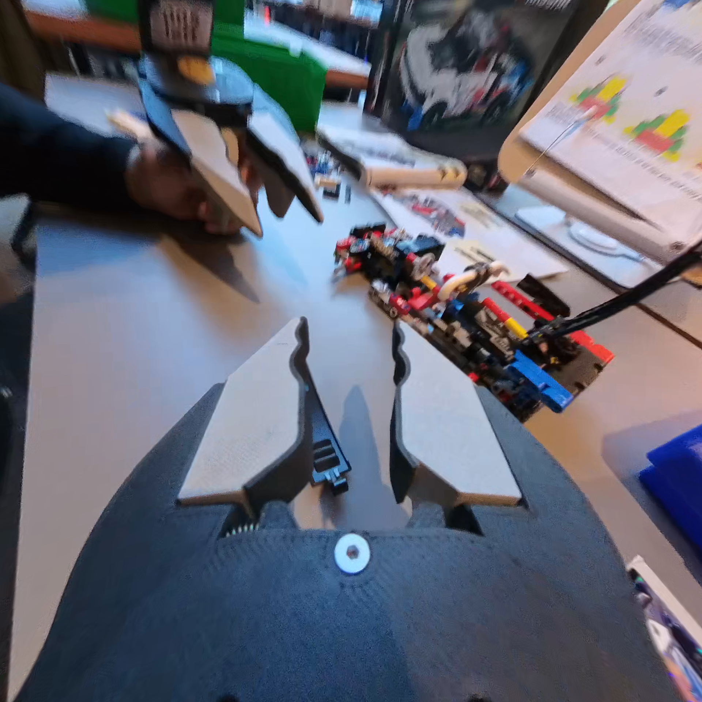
Q1. Checking: how far is the surface at (430,576) from my camera right now?
A: 0.05 m
B: 0.08 m
A1. A

Q2. Checking: how far is the surface at (565,300) from my camera right now?
A: 0.35 m
B: 0.23 m
A2. A

Q3. Checking: how far is the surface at (636,209) from my camera right now?
A: 0.06 m
B: 0.19 m
C: 0.11 m
D: 0.35 m
A3. D

Q4. Checking: how far is the surface at (536,460) from my camera right now?
A: 0.15 m
B: 0.07 m
A4. B

Q5. Checking: how far is the surface at (269,20) from my camera right now?
A: 2.50 m
B: 3.69 m
A5. B

Q6. Checking: how far is the surface at (487,427) from my camera right now?
A: 0.08 m
B: 0.15 m
A6. A

